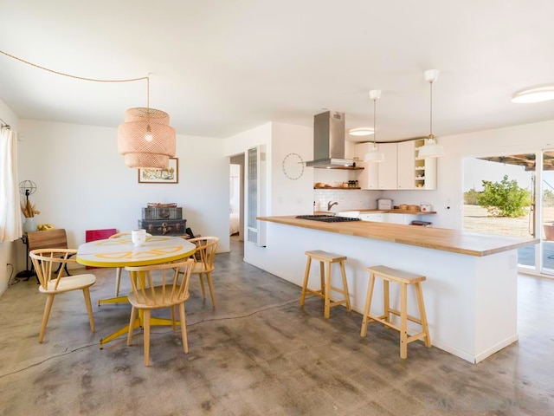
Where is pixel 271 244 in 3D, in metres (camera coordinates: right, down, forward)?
(-0.09, 0.59, 4.91)

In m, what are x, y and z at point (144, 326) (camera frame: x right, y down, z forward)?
(-1.00, 0.90, 2.33)

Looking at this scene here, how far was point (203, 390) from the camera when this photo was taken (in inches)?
78.9

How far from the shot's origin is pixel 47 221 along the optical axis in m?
5.02

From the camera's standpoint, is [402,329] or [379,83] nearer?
[402,329]

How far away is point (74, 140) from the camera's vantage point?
5.16 m

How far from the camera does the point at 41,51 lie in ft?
8.23

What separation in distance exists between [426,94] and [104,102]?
3.95 metres

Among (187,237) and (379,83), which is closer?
(379,83)

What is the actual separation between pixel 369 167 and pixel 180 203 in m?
3.99

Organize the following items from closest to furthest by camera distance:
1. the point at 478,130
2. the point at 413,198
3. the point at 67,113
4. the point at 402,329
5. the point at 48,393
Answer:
the point at 48,393
the point at 402,329
the point at 67,113
the point at 478,130
the point at 413,198

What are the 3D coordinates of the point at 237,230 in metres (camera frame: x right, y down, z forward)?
(-1.16, 0.68, 9.04)

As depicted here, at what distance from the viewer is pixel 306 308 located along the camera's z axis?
134 inches

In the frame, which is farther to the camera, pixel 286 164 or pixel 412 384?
pixel 286 164

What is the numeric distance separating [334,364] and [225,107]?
331 cm

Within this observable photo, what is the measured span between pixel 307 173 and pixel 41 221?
445cm

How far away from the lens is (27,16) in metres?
2.02

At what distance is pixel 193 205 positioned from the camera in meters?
6.21

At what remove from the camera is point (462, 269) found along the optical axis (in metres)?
2.38

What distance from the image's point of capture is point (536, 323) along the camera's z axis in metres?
3.02

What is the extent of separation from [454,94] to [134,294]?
154 inches

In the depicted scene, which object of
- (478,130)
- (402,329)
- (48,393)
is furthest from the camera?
(478,130)

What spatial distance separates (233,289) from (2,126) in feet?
11.4
